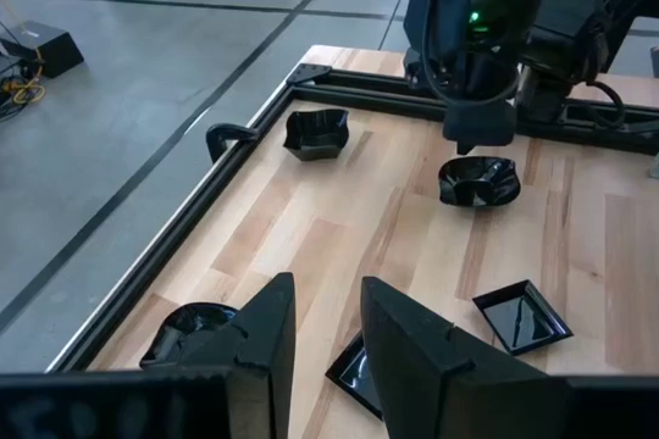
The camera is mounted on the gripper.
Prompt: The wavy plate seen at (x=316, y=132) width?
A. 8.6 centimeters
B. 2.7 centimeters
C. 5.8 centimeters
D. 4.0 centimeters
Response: A. 8.6 centimeters

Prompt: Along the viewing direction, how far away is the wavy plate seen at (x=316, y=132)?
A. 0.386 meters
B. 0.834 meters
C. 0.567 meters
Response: C. 0.567 meters

